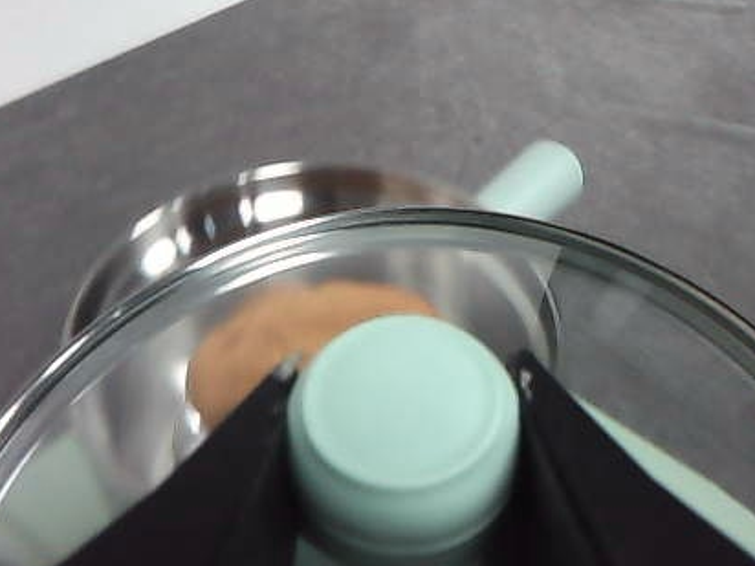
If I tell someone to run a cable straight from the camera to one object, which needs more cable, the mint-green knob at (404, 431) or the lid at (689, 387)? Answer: the lid
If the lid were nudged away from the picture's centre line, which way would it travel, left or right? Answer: right
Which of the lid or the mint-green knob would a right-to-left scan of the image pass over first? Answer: the lid
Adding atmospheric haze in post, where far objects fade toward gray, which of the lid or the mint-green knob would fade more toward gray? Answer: the lid
